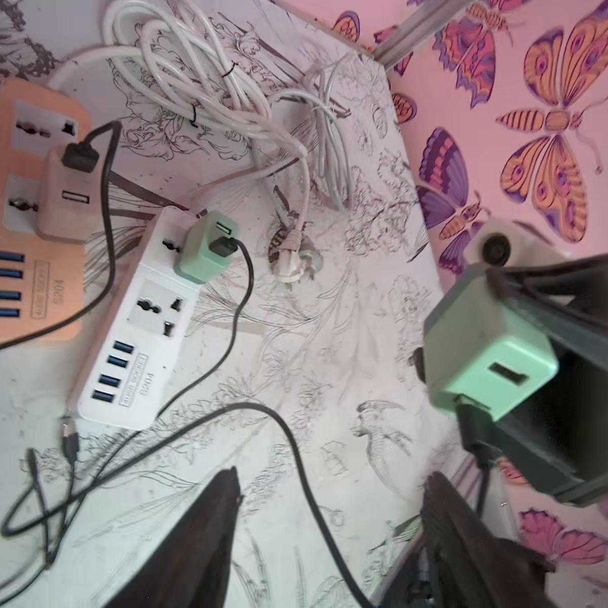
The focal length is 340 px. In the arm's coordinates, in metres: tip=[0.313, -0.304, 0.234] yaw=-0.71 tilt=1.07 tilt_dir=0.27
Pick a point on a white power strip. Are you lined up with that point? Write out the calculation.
White power strip: at (117, 393)
Where the gripper would land if it went straight down: (110, 454)
Gap right in the picture ≈ -0.010 m, ignoring height (the point only appears right of the landing spot because of the viewpoint)
Gap up in the picture ≈ 0.036 m
Picture right, in the arm's axes = (cos(yaw), sin(yaw)) = (cos(-0.71), sin(-0.71)) = (0.758, -0.652)
Picture up, in the arm's axes = (-sin(yaw), cos(yaw)) = (0.652, 0.758)
Move = gap right × picture right + gap up × picture up = -0.010 × (0.758, -0.652) + 0.036 × (0.652, 0.758) = (0.016, 0.034) m
Goal = tip + move = (0.313, -0.304) + (0.016, 0.034) = (0.329, -0.270) m
Length of the move = √(0.016² + 0.034²) = 0.038 m
Lined up (within 0.02 m)? 0.038 ≥ 0.02, so no
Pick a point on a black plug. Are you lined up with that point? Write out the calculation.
Black plug: at (80, 157)
Where the gripper would land if it went straight down: (110, 454)
Gap right in the picture ≈ -0.066 m
Gap up in the picture ≈ 0.144 m
Picture right, in the arm's axes = (cos(yaw), sin(yaw)) = (cos(-0.71), sin(-0.71)) = (0.758, -0.652)
Picture up, in the arm's axes = (-sin(yaw), cos(yaw)) = (0.652, 0.758)
Move = gap right × picture right + gap up × picture up = -0.066 × (0.758, -0.652) + 0.144 × (0.652, 0.758) = (0.044, 0.152) m
Goal = tip + move = (0.313, -0.304) + (0.044, 0.152) = (0.357, -0.152) m
Length of the move = √(0.044² + 0.152²) = 0.158 m
Lined up (within 0.02 m)? 0.158 ≥ 0.02, so no
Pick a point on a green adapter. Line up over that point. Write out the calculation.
Green adapter: at (208, 248)
Where the gripper would land if it went straight down: (110, 454)
Gap right in the picture ≈ 0.017 m
Gap up in the picture ≈ 0.129 m
Picture right, in the arm's axes = (cos(yaw), sin(yaw)) = (cos(-0.71), sin(-0.71)) = (0.758, -0.652)
Picture up, in the arm's axes = (-sin(yaw), cos(yaw)) = (0.652, 0.758)
Move = gap right × picture right + gap up × picture up = 0.017 × (0.758, -0.652) + 0.129 × (0.652, 0.758) = (0.097, 0.087) m
Goal = tip + move = (0.313, -0.304) + (0.097, 0.087) = (0.410, -0.217) m
Length of the move = √(0.097² + 0.087²) = 0.130 m
Already lined up (within 0.02 m)? 0.130 ≥ 0.02, so no
